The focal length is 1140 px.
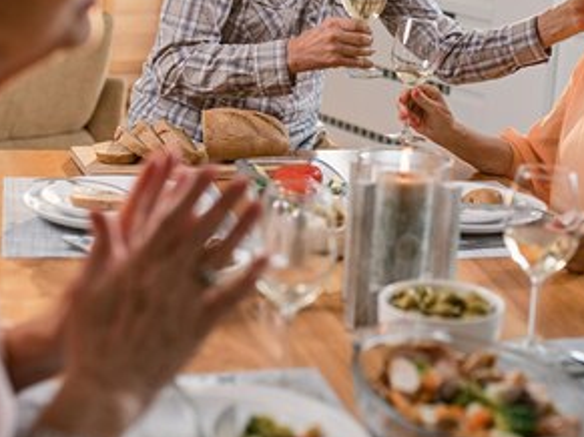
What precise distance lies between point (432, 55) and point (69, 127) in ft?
6.43

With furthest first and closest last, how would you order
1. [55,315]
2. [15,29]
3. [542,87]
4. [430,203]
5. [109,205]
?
[542,87]
[109,205]
[430,203]
[55,315]
[15,29]

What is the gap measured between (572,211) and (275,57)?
1.13 metres

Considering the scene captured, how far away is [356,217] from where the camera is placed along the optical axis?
1436mm

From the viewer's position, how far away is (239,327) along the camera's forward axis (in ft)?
4.66

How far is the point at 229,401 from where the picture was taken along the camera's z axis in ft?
3.70

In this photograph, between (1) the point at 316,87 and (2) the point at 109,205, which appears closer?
(2) the point at 109,205

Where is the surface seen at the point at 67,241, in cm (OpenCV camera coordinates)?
(-32, 3, 170)

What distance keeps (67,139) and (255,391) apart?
3.38 m

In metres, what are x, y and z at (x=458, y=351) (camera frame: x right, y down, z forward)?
(0.17, 0.14, 1.19)

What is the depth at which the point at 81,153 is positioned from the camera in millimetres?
2210

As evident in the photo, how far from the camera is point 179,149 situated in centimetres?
216

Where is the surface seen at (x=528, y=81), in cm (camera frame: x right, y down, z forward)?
(83, -48, 393)

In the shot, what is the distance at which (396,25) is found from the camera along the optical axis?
2933 mm

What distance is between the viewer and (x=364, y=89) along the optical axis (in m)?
4.97

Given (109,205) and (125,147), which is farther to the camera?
(125,147)

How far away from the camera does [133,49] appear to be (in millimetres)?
6598

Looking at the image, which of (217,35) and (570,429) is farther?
(217,35)

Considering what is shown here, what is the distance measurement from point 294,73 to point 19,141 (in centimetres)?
208

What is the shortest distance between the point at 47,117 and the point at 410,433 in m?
3.53

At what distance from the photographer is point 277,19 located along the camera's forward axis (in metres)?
2.70

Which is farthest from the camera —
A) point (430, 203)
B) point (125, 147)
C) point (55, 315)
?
point (125, 147)

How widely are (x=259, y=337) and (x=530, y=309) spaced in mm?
340
